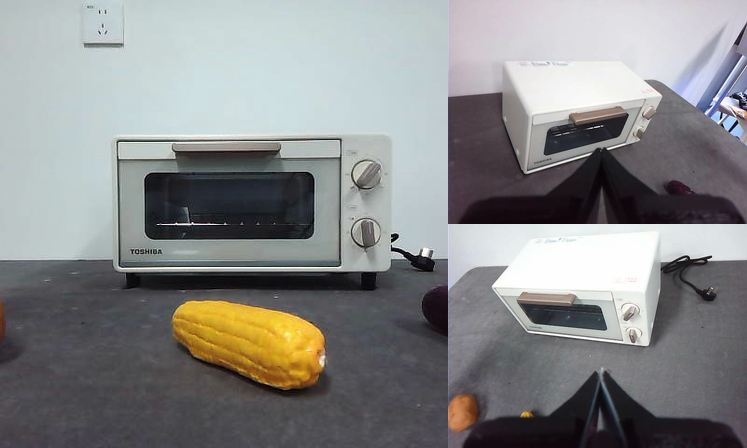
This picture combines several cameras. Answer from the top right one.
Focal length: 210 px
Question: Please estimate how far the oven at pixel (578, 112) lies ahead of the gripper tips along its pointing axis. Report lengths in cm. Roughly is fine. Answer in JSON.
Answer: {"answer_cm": 31}

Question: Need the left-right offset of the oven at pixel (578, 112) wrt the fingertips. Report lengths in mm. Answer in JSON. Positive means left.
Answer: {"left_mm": 48}

